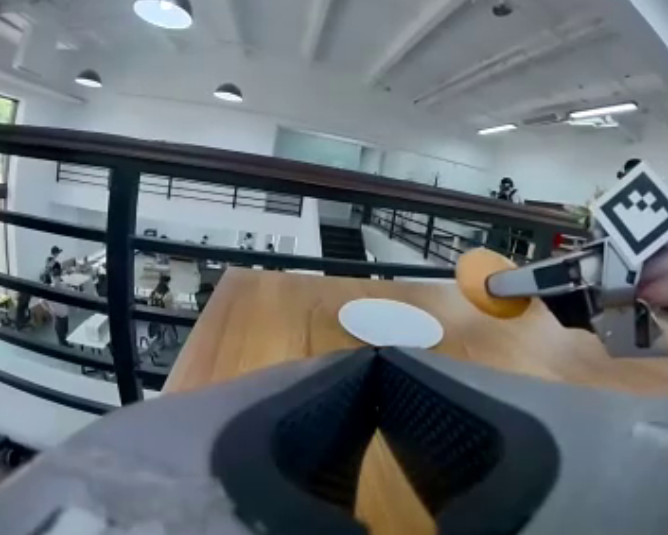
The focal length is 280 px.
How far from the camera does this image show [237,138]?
549.8cm

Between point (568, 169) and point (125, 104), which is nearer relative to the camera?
point (568, 169)

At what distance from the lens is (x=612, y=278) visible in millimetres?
178

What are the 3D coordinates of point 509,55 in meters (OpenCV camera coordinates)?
(2.537, -2.944, 2.883)

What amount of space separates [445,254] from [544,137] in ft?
11.92

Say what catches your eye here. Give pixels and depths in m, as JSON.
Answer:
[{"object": "small white plate", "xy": [390, 322], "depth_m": 0.427}, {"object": "bun", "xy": [477, 278], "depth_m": 0.283}]

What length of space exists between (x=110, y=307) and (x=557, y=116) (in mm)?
5886

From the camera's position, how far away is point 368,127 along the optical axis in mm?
5767

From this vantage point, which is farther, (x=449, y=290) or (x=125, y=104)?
(x=125, y=104)

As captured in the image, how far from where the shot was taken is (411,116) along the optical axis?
5.59m

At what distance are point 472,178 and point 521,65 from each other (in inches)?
116.07

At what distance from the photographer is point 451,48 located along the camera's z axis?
10.856 feet

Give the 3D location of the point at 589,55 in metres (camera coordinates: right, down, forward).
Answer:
(3.445, -2.653, 2.234)

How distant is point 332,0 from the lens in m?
2.90

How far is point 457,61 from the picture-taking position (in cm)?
363.3

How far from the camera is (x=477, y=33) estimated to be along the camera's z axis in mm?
2763

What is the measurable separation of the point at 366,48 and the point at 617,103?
435.9 cm

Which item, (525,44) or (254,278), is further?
(525,44)
